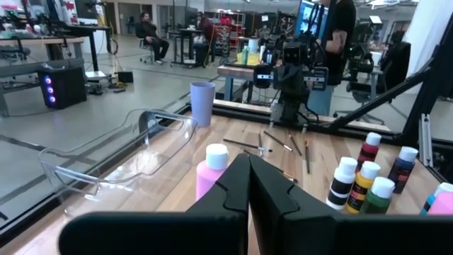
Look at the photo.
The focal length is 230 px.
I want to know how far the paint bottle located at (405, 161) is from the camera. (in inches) 18.1 inches
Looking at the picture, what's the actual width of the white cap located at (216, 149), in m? 0.026 metres
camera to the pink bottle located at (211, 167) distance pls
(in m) 0.277 metres
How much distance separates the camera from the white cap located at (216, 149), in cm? 27.6 centimetres
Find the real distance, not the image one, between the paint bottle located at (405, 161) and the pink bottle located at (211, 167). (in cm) 42.3 centimetres
